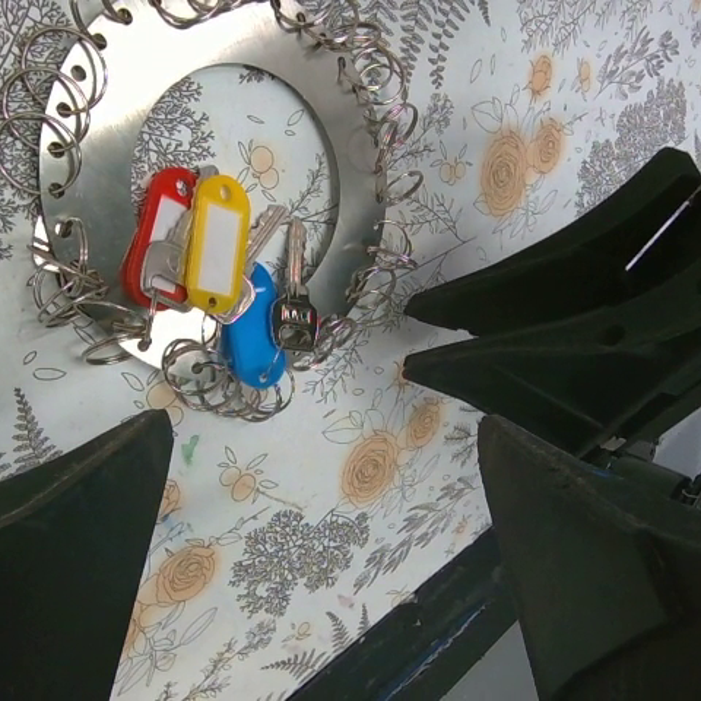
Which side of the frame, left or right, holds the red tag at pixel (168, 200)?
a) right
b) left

b

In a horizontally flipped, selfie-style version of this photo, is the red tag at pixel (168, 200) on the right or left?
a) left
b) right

b

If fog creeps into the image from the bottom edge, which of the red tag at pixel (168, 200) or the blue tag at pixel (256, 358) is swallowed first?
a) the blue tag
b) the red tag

a

